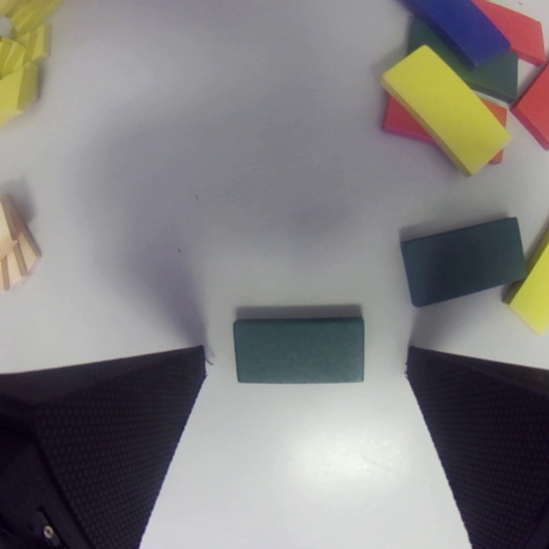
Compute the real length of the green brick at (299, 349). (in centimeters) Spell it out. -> Four centimetres
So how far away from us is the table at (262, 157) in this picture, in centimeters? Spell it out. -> Eleven centimetres
